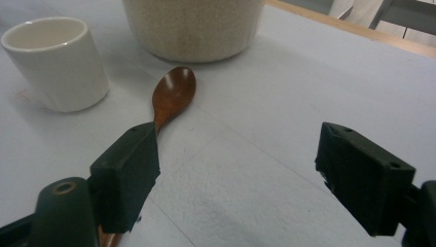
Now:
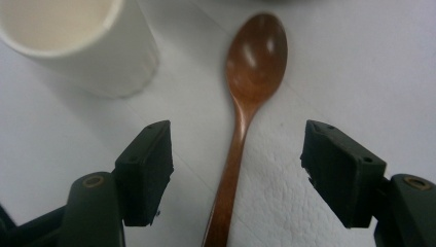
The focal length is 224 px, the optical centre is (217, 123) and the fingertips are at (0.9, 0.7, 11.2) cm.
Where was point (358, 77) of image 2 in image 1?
[249, 103]
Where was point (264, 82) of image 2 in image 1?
[179, 104]
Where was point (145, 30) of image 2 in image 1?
[97, 65]
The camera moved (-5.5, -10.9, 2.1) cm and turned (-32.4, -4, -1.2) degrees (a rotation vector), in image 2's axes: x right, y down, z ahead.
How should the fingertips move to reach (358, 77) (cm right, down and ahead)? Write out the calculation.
Same point in image 1: (249, 103)
Lens distortion: small
Corrected for the turn = (249, 103) rotated by (32.4, 4, 1.2) degrees = (278, -49)
Shift in y = -49 - 77 = -126 px
Pixels from centre = -49 - 123 = -172 px
Depth = (focal length × move down - pixels from centre × move ahead) / shift = (224 × (-10.9) - (-172) × 2.1) / (-126) = (-2441.6 - (-361.2)) / (-126) = -2080.4 / (-126) = 16.5 cm
Right of the camera = (x - centre x) × depth / focal length = (358 - 217) × 16.5 / 224 = 10.4 cm
Down from the camera = (y - centre y) × depth / focal length = (77 - 123) × 16.5 / 224 = -3.4 cm
Offset = (right, down, depth) - fingertips = (10.4, -3.4, 16.5) - (0.9, 0.7, 11.2) = (9.5, -4.1, 5.3) cm
Between the fingers? no
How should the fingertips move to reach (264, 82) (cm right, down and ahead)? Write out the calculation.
Same point in image 1: (179, 104)
Lens distortion: small
Corrected for the turn = (179, 104) rotated by (32.4, 4, 1.2) degrees = (190, -47)
Shift in y = -47 - 82 = -129 px
Pixels from centre = -47 - 123 = -170 px
Depth = (focal length × move down - pixels from centre × move ahead) / shift = (224 × (-10.9) - (-170) × 2.1) / (-129) = (-2441.6 - (-357)) / (-129) = -2084.6 / (-129) = 16.2 cm
Right of the camera = (x - centre x) × depth / focal length = (264 - 217) × 16.2 / 224 = 3.4 cm
Down from the camera = (y - centre y) × depth / focal length = (82 - 123) × 16.2 / 224 = -3.0 cm
Offset = (right, down, depth) - fingertips = (3.4, -3.0, 16.2) - (0.9, 0.7, 11.2) = (2.5, -3.7, 5.0) cm
Between the fingers? no
